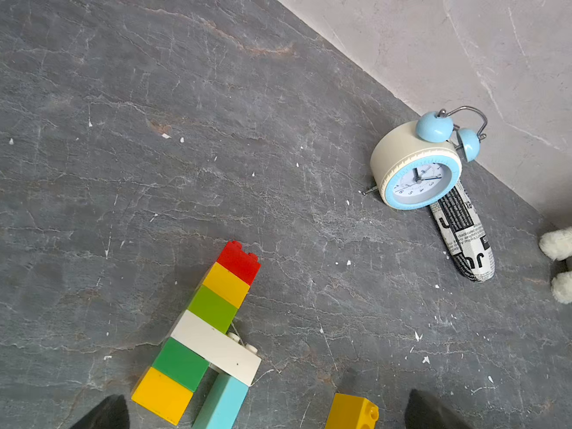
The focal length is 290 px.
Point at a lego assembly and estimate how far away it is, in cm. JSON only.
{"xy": [208, 330], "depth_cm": 20.0}
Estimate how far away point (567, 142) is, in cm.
46.9
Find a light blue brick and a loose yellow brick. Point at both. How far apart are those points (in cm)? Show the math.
Light blue brick: at (221, 410), depth ~ 18.9 cm
Loose yellow brick: at (352, 421), depth ~ 22.5 cm
Offset across the image ~ 9.9 cm
Depth offset = 22.5 - 18.9 = 3.6 cm
Distance = sqrt(offset across the image**2 + depth offset**2) = sqrt(9.9**2 + 3.6**2) = 10.5 cm
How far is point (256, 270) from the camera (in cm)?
23.0
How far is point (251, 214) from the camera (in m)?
0.279
